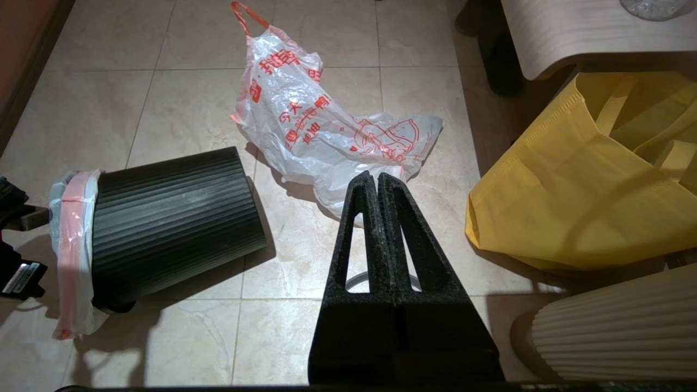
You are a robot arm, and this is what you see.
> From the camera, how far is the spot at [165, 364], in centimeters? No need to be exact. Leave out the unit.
63
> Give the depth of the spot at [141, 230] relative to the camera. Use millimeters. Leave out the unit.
531
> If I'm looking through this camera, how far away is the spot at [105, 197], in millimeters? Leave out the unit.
533
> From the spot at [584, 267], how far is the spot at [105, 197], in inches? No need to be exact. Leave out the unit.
31
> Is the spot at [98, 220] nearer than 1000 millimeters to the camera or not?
Yes
